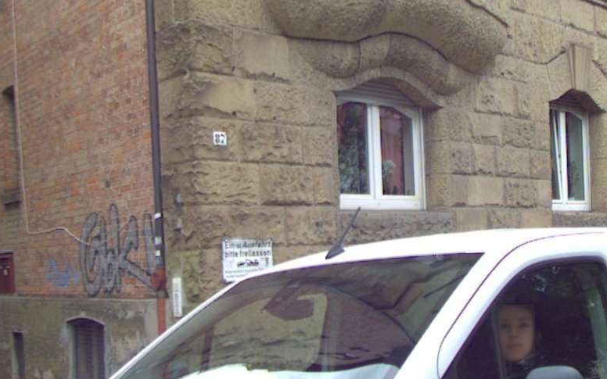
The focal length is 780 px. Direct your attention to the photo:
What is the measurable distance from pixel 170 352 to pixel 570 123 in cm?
1063

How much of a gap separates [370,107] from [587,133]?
4843 millimetres

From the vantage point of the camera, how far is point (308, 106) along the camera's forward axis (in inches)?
312

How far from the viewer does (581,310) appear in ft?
10.0

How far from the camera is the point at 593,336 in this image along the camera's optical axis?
299 centimetres

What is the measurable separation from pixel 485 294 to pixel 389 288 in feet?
2.62

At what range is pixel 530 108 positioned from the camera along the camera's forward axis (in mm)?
10622

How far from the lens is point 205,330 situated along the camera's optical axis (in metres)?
3.36

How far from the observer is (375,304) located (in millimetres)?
3972

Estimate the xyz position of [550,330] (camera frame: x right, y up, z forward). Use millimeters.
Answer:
(973, -539, 3026)

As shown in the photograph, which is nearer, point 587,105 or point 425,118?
point 425,118

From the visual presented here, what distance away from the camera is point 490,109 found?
10.1m

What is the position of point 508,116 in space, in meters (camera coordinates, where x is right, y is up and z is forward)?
(2.67, 0.90, 10.29)

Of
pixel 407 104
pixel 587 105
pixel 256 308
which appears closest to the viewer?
pixel 256 308

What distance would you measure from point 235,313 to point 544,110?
846cm

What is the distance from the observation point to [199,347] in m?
3.29

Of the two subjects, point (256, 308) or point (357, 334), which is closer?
point (256, 308)

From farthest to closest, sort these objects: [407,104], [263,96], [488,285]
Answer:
[407,104]
[263,96]
[488,285]

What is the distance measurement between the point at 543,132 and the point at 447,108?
80.2 inches

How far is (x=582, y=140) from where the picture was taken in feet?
40.5

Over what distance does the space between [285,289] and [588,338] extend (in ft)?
4.17

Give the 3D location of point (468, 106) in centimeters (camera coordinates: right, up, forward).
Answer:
(205, 97, 977)

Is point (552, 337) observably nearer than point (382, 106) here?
Yes
